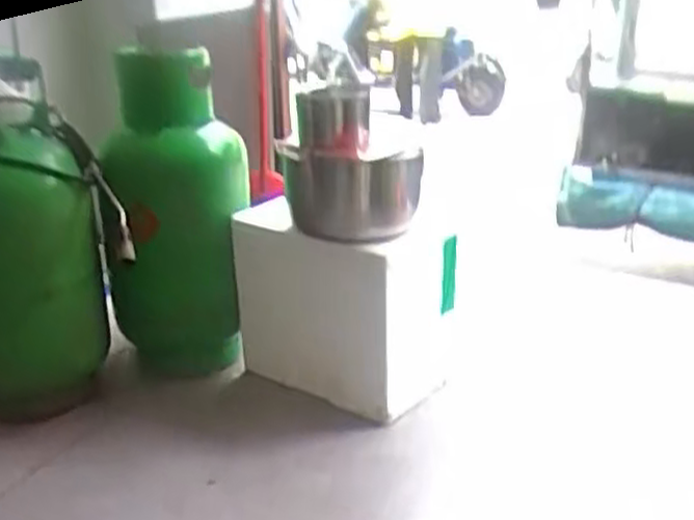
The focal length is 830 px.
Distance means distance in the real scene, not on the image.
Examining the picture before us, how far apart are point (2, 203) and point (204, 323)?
1.649ft

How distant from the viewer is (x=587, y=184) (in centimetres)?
269.8

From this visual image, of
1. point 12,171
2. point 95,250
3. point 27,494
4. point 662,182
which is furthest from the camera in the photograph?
point 662,182

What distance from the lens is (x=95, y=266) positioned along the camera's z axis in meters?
1.77

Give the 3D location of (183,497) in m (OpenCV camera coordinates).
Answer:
(-0.298, 0.433, 1.503)

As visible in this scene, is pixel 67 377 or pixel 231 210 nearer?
pixel 67 377

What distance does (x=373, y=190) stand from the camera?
1.83 m

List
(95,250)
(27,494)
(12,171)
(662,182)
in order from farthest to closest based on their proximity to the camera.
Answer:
(662,182)
(95,250)
(27,494)
(12,171)

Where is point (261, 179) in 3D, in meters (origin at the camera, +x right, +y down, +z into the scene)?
(-0.279, -0.264, 2.695)

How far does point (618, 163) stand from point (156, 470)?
1.91 m

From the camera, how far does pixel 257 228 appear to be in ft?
5.55

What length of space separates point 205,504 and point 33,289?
528 millimetres

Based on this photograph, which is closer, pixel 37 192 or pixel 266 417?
pixel 37 192

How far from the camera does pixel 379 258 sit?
150.0 cm

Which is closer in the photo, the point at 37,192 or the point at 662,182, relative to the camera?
the point at 37,192

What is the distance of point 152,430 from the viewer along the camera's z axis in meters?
1.62

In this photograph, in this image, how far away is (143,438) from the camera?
160.7 centimetres

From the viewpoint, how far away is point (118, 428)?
1.66 metres

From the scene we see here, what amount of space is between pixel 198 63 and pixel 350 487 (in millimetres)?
986

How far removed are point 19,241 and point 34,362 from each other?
0.26 metres

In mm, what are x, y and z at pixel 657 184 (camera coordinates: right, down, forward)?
(935, -229, 2552)

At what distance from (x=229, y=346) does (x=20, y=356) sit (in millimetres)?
432

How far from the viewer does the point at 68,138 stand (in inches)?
65.52
